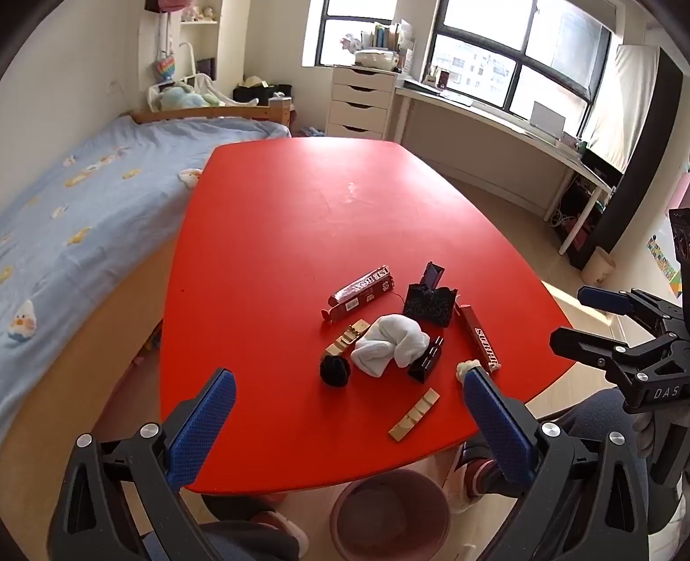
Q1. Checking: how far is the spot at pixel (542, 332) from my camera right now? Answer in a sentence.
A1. Looking through the camera, the spot at pixel (542, 332) is about 29.1 cm away.

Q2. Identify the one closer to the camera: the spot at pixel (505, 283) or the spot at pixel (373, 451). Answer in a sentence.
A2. Between the spot at pixel (373, 451) and the spot at pixel (505, 283), the nearer to the camera turns out to be the spot at pixel (373, 451).

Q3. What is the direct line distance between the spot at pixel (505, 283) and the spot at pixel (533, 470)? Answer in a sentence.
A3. The spot at pixel (533, 470) lies at a distance from the spot at pixel (505, 283) of about 35.1 cm.

